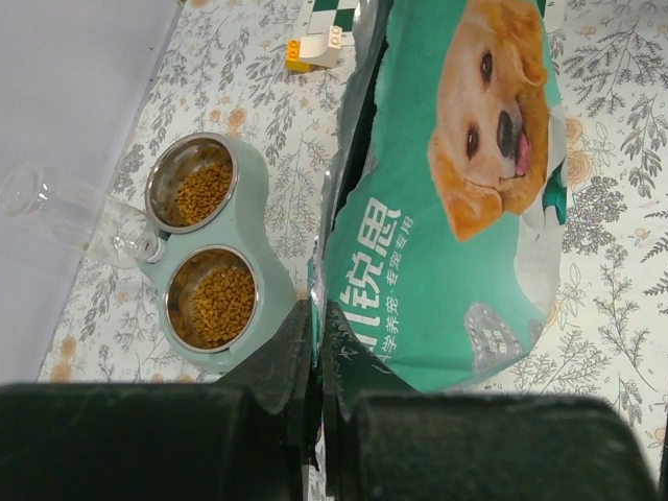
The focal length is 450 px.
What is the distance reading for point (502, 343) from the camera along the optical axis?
21.9 centimetres

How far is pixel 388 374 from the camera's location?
87 millimetres

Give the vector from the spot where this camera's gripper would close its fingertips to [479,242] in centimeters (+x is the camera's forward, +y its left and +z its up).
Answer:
(7.4, -7.7, 2.4)

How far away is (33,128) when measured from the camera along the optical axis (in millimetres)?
568

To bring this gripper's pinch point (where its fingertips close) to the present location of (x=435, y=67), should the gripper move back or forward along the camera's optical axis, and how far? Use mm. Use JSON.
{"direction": "forward", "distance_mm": 26}

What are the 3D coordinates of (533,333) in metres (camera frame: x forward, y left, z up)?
(0.248, -0.110, -0.046)

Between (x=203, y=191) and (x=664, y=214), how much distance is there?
0.495 meters

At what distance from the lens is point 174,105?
666 mm

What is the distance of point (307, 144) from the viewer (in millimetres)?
566

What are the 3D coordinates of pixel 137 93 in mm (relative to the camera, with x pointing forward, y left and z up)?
(696, 309, 247)

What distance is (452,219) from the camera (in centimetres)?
20.3

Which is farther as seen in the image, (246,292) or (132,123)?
(132,123)

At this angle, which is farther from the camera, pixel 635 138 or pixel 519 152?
pixel 635 138

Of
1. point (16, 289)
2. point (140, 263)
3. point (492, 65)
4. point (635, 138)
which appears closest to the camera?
point (492, 65)

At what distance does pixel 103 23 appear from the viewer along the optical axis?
25.01 inches

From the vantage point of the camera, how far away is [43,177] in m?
0.386

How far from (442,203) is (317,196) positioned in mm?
356

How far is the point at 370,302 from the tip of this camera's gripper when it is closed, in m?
0.025

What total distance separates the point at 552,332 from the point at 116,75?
0.678 m

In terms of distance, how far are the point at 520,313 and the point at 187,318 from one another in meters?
0.380

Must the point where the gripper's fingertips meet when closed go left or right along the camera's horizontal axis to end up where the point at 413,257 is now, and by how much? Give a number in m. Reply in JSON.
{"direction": "right", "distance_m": 0.038}

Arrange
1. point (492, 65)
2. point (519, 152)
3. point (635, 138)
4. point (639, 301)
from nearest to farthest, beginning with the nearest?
point (492, 65)
point (519, 152)
point (639, 301)
point (635, 138)

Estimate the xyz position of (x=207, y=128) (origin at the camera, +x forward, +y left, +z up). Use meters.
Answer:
(0.629, 0.179, 0.171)

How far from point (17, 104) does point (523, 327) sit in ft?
2.040

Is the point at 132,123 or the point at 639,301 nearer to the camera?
the point at 639,301

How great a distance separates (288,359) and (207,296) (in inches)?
17.57

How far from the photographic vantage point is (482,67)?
20.1 cm
